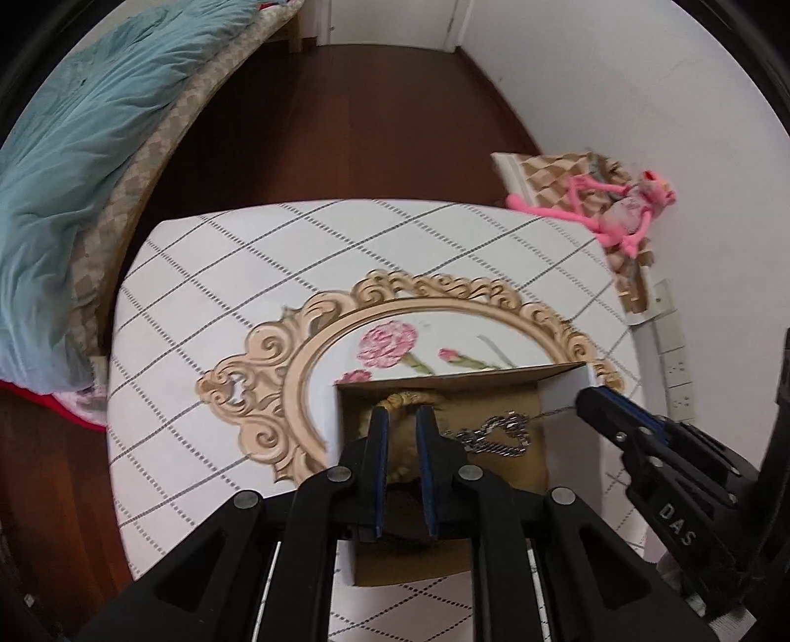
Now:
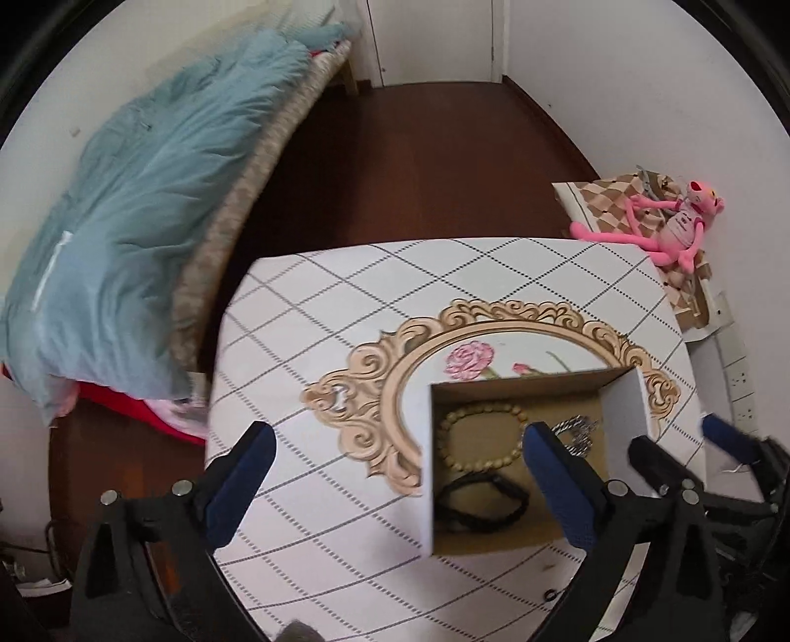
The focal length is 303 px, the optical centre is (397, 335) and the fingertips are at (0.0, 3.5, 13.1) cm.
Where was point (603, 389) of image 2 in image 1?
[543, 382]
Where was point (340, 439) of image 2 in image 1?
[240, 439]
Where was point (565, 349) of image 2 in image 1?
[500, 333]
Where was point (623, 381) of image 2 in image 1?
[569, 376]
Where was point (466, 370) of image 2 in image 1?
[383, 355]
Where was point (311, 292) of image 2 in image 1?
[209, 260]
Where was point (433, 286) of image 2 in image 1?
[347, 254]
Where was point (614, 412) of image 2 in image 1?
[557, 408]
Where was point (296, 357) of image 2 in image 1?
[190, 340]
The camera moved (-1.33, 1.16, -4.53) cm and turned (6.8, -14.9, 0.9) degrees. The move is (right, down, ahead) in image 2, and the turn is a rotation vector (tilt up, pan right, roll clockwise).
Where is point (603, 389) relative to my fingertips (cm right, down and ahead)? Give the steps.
Same point in image 1: (543, 382)
Lens distortion: too large to triangulate
Estimated depth ≈ 23.3 cm
Right of the camera ≈ 19.3 cm
Down from the camera ≈ 5.1 cm
Offset = (right, down, depth) − fingertips = (19.3, 5.1, 23.3) − (0.0, 3.5, 13.1) = (19.3, 1.6, 10.2) cm
Is that point where the fingertips would close? no
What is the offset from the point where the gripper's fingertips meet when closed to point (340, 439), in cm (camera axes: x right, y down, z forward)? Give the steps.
Same point in image 1: (240, 439)
Lens distortion: too large to triangulate
Estimated depth ≈ 26.0 cm
Right of the camera ≈ -5.2 cm
Down from the camera ≈ 9.5 cm
Offset = (right, down, depth) − fingertips = (-5.2, 9.5, 26.0) − (0.0, 3.5, 13.1) = (-5.2, 6.0, 12.9) cm
Is that point where the fingertips would close? no
